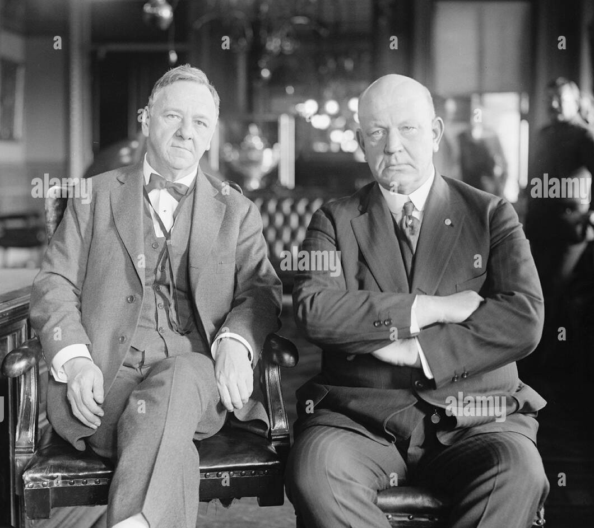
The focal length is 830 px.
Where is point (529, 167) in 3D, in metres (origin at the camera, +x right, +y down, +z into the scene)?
(1.77, -0.74, 6.30)

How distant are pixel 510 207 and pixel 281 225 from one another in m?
4.94

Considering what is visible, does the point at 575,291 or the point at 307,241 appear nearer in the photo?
the point at 307,241

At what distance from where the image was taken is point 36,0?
11.1m

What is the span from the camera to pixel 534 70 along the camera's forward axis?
971cm

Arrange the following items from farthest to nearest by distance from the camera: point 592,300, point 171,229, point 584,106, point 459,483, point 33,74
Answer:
point 33,74
point 584,106
point 592,300
point 171,229
point 459,483

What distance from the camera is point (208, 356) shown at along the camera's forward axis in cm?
233

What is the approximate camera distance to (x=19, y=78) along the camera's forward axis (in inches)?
436

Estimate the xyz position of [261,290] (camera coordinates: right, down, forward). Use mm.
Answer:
(-100, 76, 2374)

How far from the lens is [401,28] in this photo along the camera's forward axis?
1048 centimetres

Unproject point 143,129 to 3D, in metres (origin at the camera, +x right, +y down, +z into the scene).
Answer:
(-0.45, -0.40, 2.46)

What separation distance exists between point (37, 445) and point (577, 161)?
3.70 metres

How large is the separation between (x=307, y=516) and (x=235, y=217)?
904 millimetres

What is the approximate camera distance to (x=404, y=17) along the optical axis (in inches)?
410

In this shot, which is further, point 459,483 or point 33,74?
point 33,74

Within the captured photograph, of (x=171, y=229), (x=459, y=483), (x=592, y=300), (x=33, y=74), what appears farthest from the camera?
(x=33, y=74)

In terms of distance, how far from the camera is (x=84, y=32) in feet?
36.6

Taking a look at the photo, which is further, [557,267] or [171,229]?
[557,267]

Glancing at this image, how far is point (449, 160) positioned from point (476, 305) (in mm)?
8503

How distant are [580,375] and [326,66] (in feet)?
28.9

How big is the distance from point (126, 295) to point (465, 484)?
1.05m

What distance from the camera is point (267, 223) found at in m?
7.12

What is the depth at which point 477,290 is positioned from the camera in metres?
2.21
